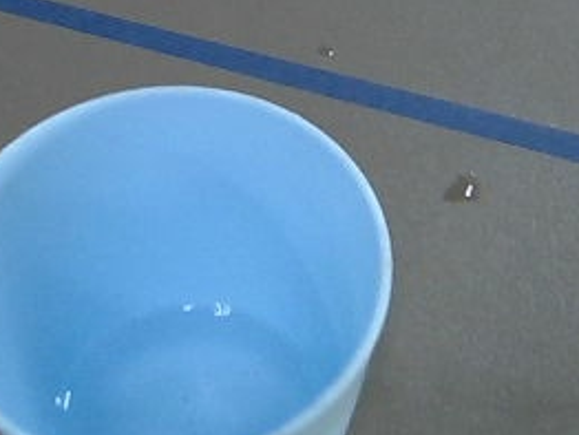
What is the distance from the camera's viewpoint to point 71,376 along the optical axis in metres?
0.23

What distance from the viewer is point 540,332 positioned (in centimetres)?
25.5

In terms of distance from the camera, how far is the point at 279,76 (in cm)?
30.8

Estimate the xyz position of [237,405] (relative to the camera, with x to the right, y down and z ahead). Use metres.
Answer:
(-0.012, 0.041, 0.229)

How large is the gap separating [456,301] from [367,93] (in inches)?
2.89

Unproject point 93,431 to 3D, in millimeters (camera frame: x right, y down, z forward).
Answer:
(-43, 47, 225)

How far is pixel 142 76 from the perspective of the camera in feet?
1.01

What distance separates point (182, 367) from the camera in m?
0.23

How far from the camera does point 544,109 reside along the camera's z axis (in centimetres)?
29.8

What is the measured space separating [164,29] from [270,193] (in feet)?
0.45

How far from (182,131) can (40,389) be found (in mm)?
65

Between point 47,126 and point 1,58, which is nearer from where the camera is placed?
point 47,126

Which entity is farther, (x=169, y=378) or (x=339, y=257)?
(x=169, y=378)

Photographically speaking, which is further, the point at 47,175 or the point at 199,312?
the point at 199,312

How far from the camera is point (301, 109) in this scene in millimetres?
300

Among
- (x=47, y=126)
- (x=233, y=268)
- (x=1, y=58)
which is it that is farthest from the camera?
(x=1, y=58)

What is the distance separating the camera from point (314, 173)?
18.8 cm

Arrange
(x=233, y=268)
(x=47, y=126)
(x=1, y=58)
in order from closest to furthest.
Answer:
(x=47, y=126) < (x=233, y=268) < (x=1, y=58)

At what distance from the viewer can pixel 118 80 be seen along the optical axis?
0.31 m

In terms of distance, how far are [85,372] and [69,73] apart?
116 millimetres

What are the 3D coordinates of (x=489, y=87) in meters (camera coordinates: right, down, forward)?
(0.058, -0.038, 0.304)

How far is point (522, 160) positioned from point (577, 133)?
1.9cm

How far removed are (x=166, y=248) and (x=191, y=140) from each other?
3.2 centimetres
